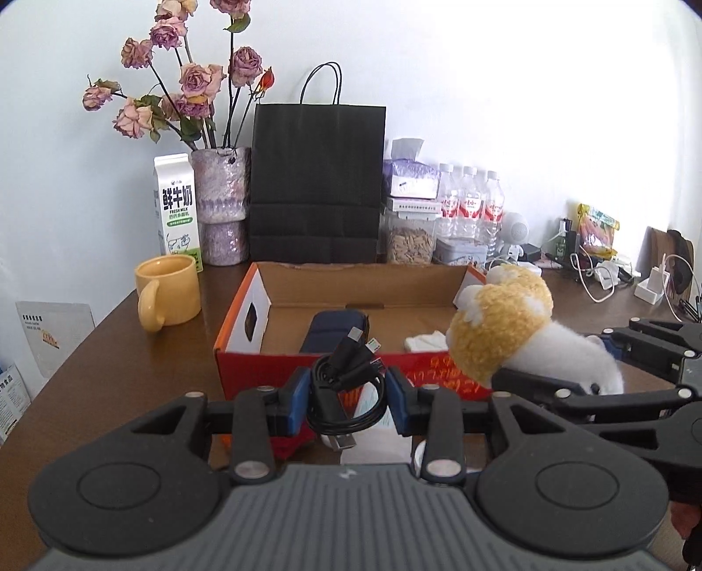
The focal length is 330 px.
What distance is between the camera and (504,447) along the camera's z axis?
0.224ft

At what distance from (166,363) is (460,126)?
740 mm

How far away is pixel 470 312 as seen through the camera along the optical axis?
0.17 meters

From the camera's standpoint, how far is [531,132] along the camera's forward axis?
2.197 ft

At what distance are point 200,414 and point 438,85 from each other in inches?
30.57

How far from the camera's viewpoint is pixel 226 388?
0.851 feet

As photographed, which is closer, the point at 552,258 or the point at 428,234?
the point at 428,234

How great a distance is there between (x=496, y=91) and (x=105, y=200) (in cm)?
100.8

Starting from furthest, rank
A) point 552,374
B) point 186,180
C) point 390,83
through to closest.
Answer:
point 390,83 > point 186,180 > point 552,374

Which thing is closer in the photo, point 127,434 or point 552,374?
point 127,434

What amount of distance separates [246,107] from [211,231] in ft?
0.88

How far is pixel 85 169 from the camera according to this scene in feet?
1.95

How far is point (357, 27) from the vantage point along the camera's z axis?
0.55 m

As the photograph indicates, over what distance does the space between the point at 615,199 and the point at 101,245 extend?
1520 millimetres

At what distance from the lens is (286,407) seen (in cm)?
9.9

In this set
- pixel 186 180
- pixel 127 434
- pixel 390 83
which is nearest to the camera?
pixel 127 434

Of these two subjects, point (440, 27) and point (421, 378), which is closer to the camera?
point (421, 378)

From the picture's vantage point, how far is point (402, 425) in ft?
0.33

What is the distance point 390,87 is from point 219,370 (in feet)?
2.17

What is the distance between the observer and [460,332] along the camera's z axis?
6.88 inches

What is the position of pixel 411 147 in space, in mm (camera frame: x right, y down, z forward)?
(121, -280, 580)

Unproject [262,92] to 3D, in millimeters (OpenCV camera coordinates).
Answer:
(-132, -307, 421)

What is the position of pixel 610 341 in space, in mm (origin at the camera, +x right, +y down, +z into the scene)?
(152, 28, 144)
